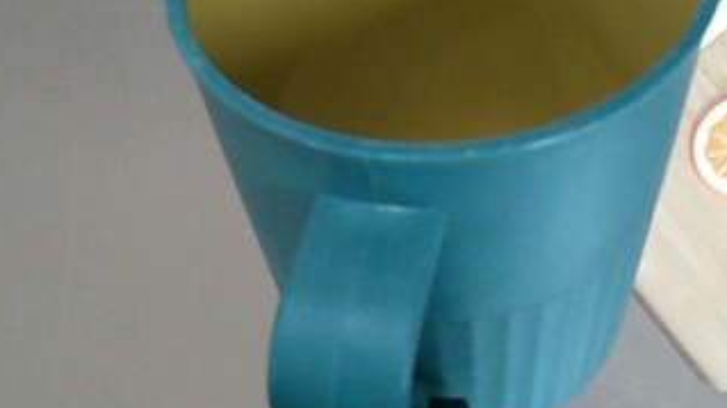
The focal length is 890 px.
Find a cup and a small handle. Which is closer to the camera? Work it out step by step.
Cup: pixel (440, 12), depth ~ 19.6 cm
Small handle: pixel (361, 276), depth ~ 12.0 cm
Depths: 12.0 < 19.6
Closer: small handle
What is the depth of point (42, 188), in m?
0.474
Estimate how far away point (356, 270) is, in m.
0.121
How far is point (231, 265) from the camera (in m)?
0.490
